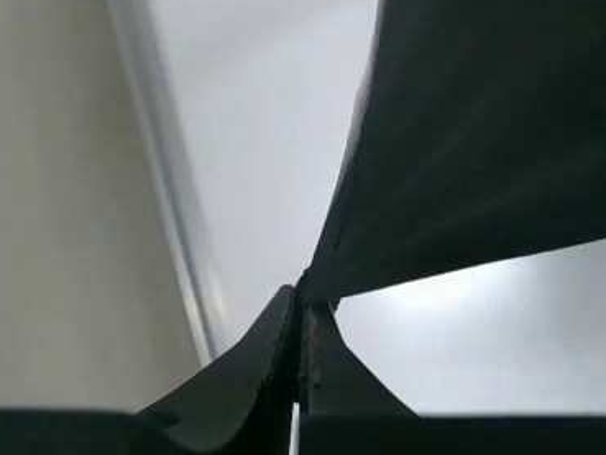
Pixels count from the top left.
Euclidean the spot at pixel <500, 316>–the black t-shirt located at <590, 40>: 6.6 in.
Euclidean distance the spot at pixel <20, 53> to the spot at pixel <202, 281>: 7.8 in.
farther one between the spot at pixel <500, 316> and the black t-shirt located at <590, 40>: The spot at pixel <500, 316>.
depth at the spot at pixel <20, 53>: 17.3 in.
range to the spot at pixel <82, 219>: 17.7 in.
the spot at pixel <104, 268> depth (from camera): 17.9 in.
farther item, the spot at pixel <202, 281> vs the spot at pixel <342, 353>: The spot at pixel <202, 281>.
